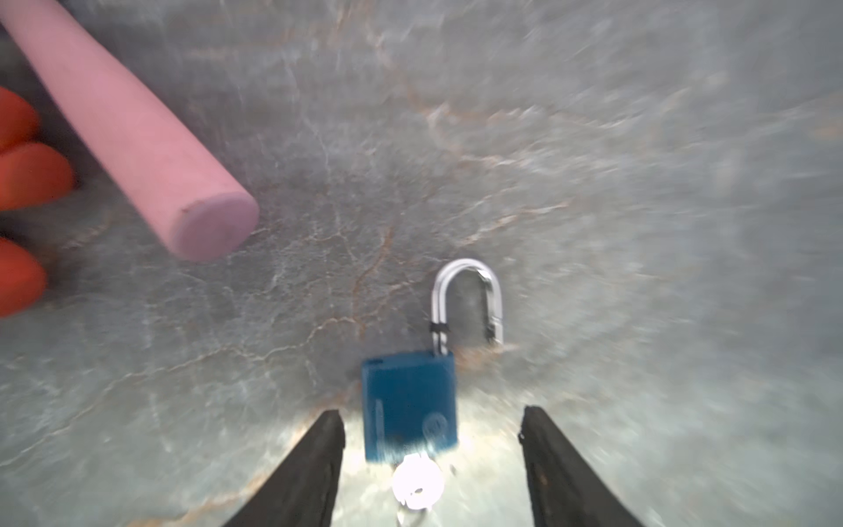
Let me know if the blue padlock seen at (409, 400) or the key seen at (418, 479) is nearer to the fingertips.
Answer: The blue padlock.
